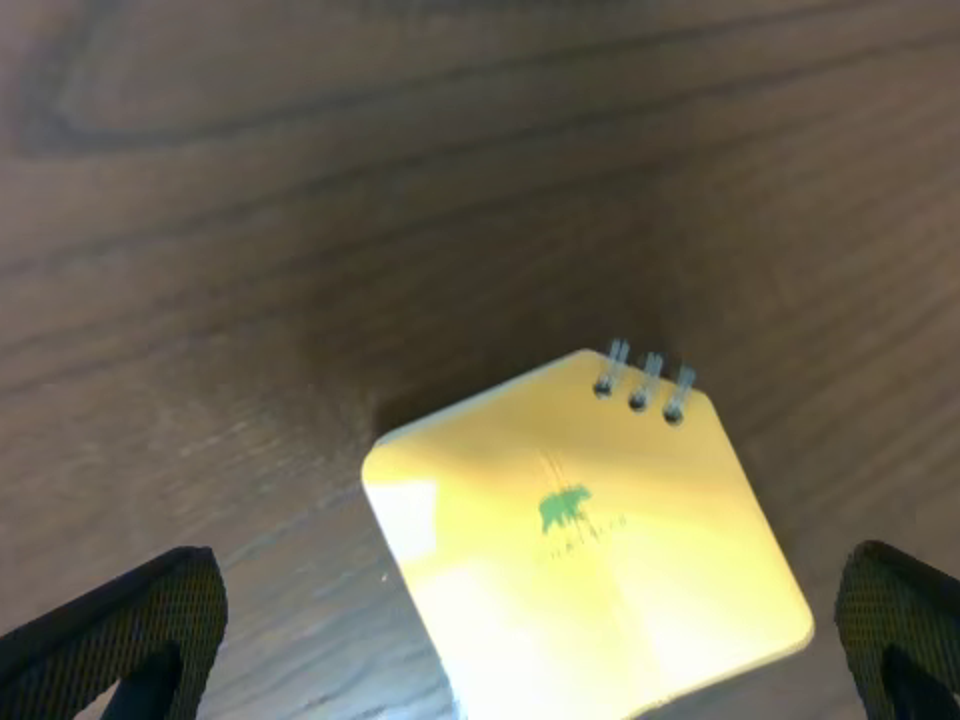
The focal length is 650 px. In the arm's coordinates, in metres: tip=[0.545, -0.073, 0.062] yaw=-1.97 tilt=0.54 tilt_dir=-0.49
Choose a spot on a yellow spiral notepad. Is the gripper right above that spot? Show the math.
Yellow spiral notepad: at (593, 561)
Where the gripper would land: (514, 538)
Gap right in the picture: about 0.017 m
Gap up in the picture: about -0.005 m
Picture right, in the arm's axes = (cos(yaw), sin(yaw)) = (cos(-1.97), sin(-1.97)) = (-0.389, -0.921)
Picture up, in the arm's axes = (-sin(yaw), cos(yaw)) = (0.921, -0.389)
Move = gap right * picture right + gap up * picture up = 0.017 * (-0.389, -0.921) + (-0.005) * (0.921, -0.389) = (-0.011, -0.014) m
Goal = tip + move = (0.545, -0.073) + (-0.011, -0.014) = (0.534, -0.087) m
Length of the move = sqrt((-0.011)^2 + (-0.014)^2) = 0.018 m
Lined up (within 0.02 m)? 0.018 < 0.02, so yes
